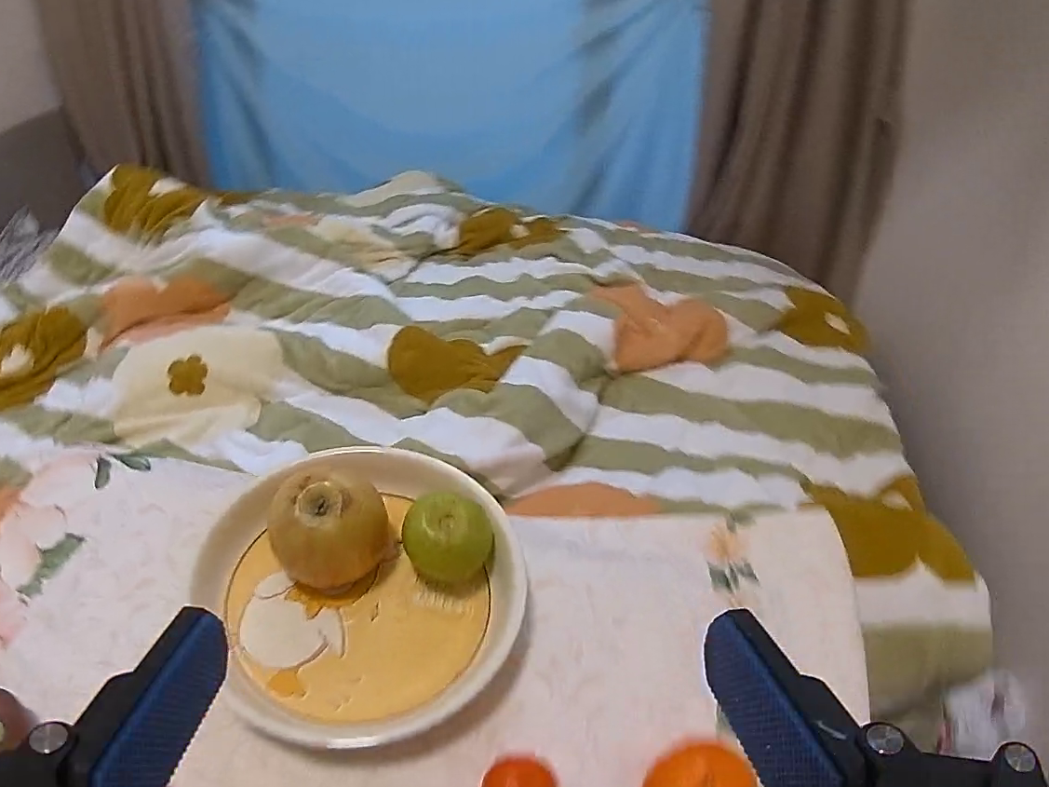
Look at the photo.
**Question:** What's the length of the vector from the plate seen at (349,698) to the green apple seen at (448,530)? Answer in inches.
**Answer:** 4.3

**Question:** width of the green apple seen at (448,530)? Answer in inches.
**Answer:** 2.0

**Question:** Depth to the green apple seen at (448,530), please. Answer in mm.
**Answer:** 314

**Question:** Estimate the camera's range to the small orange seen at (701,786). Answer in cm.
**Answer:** 21.5

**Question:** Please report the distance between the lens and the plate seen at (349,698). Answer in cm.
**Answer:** 28.7

